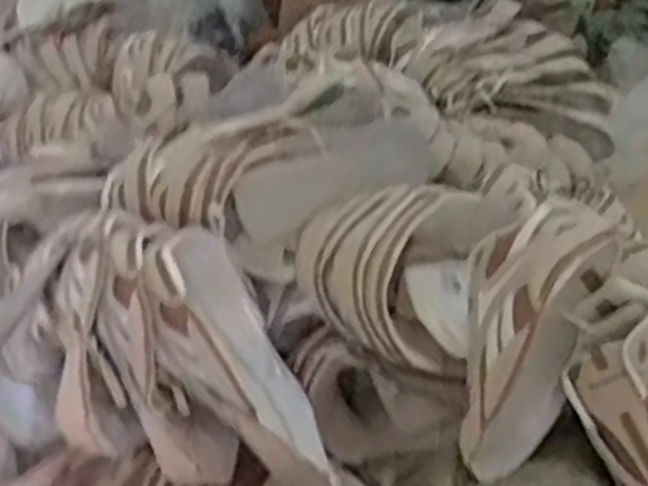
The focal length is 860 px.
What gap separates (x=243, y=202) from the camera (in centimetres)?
91.2

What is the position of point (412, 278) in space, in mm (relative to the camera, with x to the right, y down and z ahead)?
(85, 34, 821)

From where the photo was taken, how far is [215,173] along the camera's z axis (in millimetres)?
838

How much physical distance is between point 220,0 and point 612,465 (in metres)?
1.212

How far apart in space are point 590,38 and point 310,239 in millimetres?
1360

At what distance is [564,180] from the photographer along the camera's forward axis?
107.5cm

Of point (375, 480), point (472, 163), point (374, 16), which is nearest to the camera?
point (375, 480)

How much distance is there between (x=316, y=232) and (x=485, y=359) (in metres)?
0.209

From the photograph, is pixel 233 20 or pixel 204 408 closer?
pixel 204 408

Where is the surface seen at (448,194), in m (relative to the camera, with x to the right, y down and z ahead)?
(0.117, -0.045, 0.801)

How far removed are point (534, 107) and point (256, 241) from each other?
1.685ft

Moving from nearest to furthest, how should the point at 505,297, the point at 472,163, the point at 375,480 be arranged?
1. the point at 505,297
2. the point at 375,480
3. the point at 472,163

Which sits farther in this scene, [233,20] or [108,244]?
[233,20]

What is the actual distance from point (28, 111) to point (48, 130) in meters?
0.062

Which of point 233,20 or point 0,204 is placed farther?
point 233,20

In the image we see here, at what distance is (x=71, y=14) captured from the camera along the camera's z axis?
1476 millimetres

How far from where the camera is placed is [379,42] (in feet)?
4.198

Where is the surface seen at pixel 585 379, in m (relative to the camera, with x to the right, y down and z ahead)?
(0.233, 0.121, 0.749)

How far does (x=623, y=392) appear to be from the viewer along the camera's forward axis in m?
0.723

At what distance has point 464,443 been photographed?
2.524 feet

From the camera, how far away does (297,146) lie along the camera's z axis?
86.4cm

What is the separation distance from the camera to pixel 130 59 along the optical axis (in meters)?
1.422

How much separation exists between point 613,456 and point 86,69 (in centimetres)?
106.4
